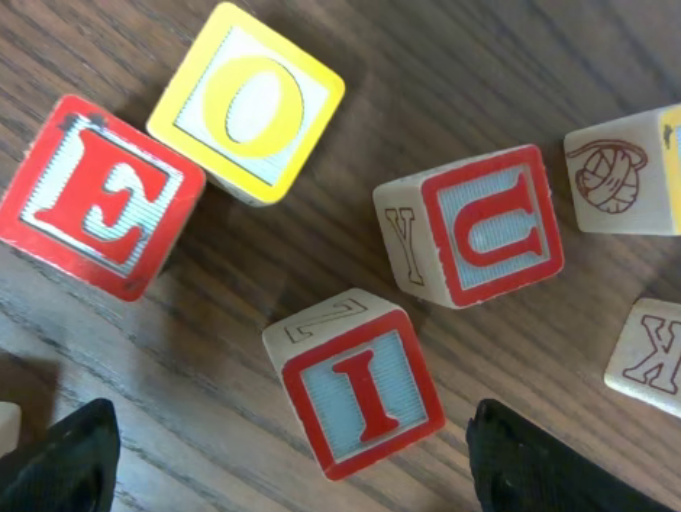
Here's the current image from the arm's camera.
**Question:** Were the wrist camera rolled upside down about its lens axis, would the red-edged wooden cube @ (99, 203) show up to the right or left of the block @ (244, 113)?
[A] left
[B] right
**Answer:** [B] right

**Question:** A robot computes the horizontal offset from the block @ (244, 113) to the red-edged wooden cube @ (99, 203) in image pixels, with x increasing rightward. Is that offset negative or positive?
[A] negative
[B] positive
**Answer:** [A] negative

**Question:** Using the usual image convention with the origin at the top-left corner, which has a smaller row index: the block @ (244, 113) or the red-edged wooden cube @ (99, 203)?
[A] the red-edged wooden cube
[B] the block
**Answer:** [B] the block

